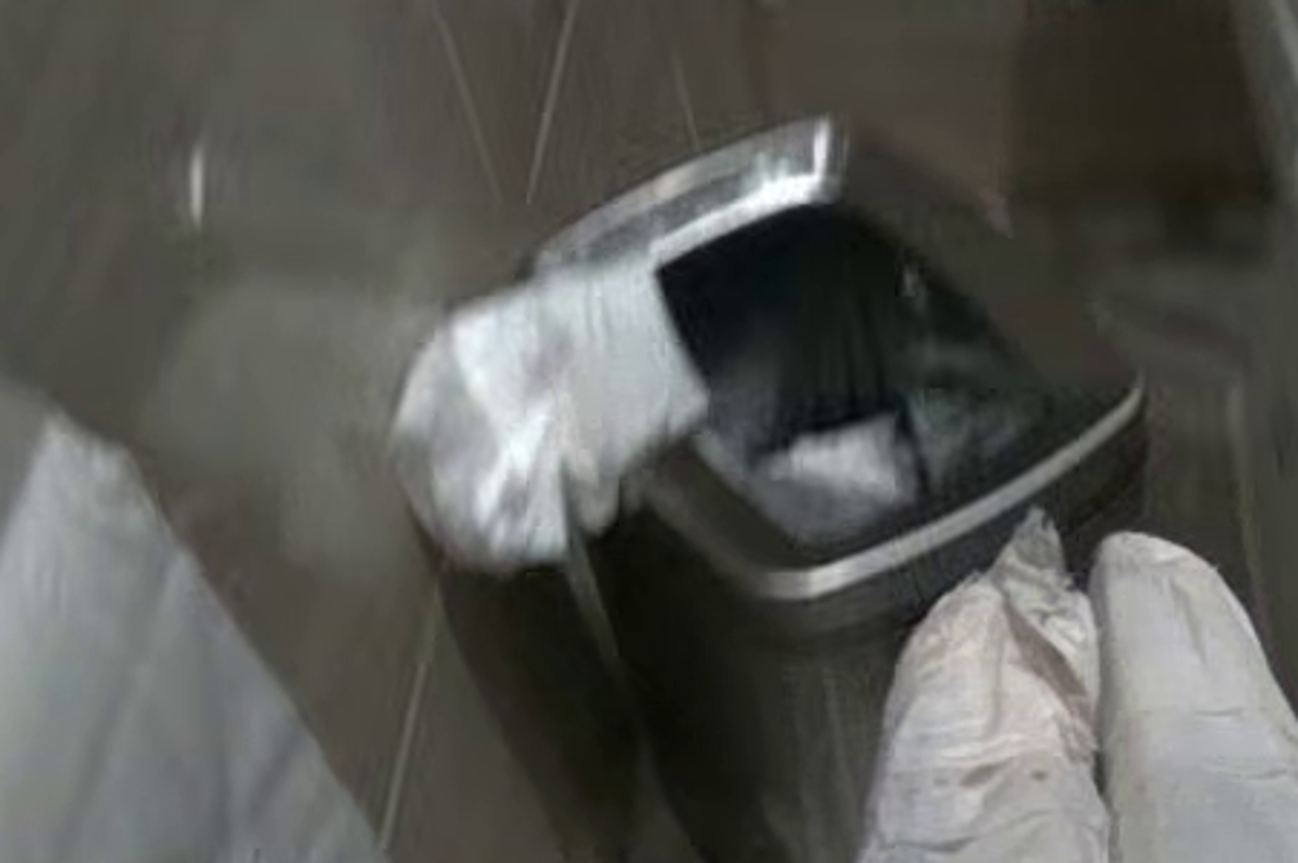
To grasp the white tissue at <556, 389>, the gripper must open about 10.4 cm.
The depth of the white tissue at <556, 389> is 66.5 cm.
